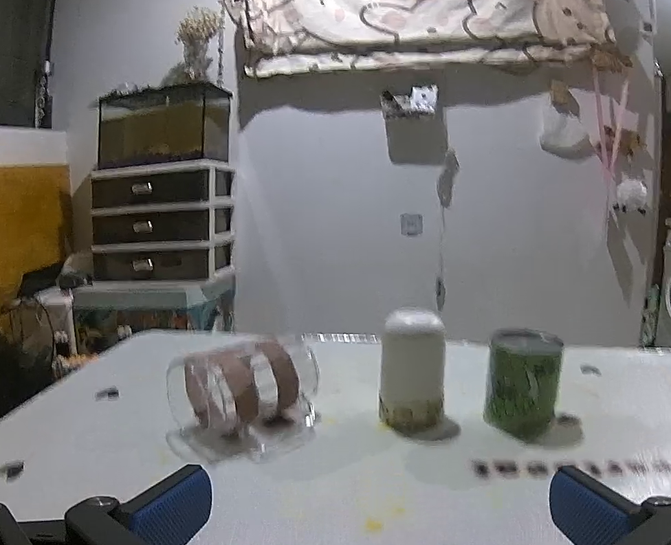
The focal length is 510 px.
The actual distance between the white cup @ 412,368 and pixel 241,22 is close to 113.1 centimetres.
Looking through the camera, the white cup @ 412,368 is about 45.9 centimetres away.
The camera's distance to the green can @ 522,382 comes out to 43.2 centimetres.
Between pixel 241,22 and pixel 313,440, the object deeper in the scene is pixel 241,22.
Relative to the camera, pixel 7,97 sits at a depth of 120.1 centimetres.
